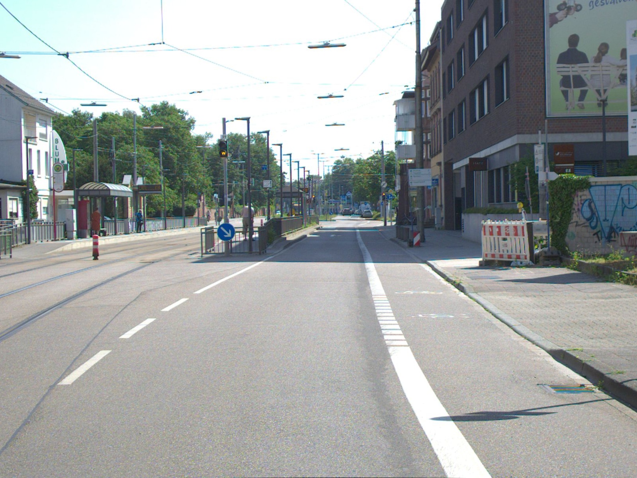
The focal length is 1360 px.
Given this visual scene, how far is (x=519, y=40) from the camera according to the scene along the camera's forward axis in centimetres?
5233

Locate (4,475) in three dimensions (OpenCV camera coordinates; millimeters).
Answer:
(-1854, 1388, 8092)

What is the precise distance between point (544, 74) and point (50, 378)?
39.3 metres

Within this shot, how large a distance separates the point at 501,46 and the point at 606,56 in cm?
984

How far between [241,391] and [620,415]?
3.29 metres

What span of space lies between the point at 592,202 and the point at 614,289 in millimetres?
9765

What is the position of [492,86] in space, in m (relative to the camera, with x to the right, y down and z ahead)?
(8.37, -7.28, 65.52)

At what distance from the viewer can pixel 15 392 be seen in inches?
466

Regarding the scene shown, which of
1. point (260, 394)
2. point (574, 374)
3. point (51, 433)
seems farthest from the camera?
point (574, 374)

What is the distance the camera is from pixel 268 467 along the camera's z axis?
27.4 ft

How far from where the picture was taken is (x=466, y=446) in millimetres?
9058

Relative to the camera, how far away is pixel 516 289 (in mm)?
25751

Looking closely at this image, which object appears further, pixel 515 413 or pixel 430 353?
pixel 430 353

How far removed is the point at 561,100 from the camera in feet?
164

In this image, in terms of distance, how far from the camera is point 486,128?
6608 centimetres

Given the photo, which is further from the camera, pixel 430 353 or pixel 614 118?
pixel 614 118

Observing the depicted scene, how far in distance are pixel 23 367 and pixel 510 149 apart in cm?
4460

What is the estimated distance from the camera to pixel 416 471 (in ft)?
27.2

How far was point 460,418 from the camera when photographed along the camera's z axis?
10.4 meters

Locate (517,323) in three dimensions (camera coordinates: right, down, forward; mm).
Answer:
(2727, 1147, 18649)

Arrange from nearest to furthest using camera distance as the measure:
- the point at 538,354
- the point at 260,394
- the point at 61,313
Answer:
the point at 260,394, the point at 538,354, the point at 61,313

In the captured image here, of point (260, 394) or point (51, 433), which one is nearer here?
point (51, 433)

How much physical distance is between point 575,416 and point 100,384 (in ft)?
14.1
